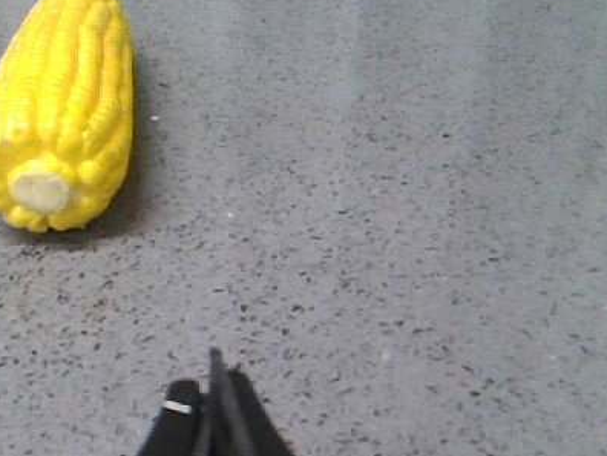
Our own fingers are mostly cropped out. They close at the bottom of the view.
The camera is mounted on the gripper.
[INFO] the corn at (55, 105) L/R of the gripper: left
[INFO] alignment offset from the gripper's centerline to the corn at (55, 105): left 4.7cm, up 2.6cm
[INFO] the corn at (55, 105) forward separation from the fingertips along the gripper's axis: 12.6cm
